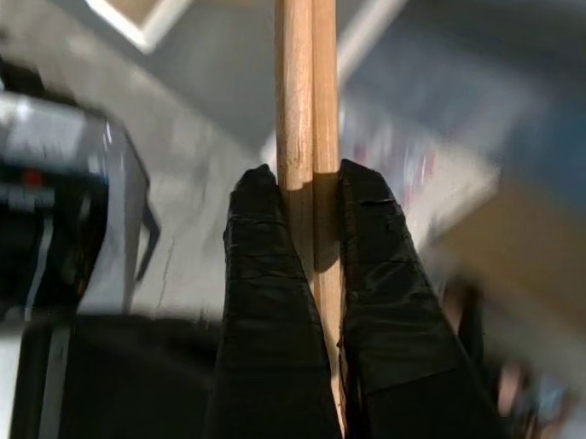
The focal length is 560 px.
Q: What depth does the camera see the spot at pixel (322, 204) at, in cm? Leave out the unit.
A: 11.8
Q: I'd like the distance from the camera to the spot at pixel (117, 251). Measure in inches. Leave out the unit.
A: 39.4
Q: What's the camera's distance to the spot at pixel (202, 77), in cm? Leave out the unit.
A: 47.8
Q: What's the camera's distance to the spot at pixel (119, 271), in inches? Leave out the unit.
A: 40.4
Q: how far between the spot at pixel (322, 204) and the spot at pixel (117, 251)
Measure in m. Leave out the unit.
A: 0.944
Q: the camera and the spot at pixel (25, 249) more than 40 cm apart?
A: yes
